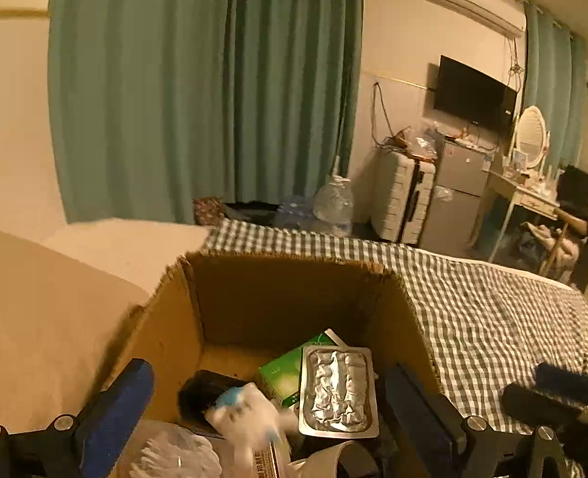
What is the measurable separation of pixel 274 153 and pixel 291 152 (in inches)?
4.85

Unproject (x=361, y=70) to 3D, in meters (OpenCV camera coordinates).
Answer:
(0.469, -1.147, 1.682)

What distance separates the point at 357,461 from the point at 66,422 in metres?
0.200

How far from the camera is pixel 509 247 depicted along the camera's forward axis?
1.572 metres

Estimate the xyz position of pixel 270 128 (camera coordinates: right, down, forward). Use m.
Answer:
(-0.148, -0.774, 1.910)

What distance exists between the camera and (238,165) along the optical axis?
2.022 metres

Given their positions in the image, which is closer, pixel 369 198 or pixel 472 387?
pixel 472 387

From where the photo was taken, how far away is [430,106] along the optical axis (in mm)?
1720

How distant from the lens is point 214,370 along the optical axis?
0.281 meters

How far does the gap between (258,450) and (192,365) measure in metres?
0.132

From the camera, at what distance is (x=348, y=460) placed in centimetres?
16.6

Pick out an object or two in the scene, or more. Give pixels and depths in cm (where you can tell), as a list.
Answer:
- small fridge [455, 194]: 161.3 cm
- suitcase [403, 203]: 166.2 cm
- silver blister pack [338, 394]: 20.8 cm
- checked green-and-white cover [492, 302]: 46.4 cm
- dressing table [525, 189]
- open cardboard box [234, 297]: 27.1 cm

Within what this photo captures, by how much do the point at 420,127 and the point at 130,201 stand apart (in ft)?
6.004

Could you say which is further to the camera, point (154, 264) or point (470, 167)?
point (470, 167)

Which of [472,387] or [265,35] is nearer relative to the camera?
[472,387]

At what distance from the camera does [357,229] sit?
2.005m

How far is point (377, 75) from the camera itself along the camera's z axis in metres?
1.685

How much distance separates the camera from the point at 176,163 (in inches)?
45.80
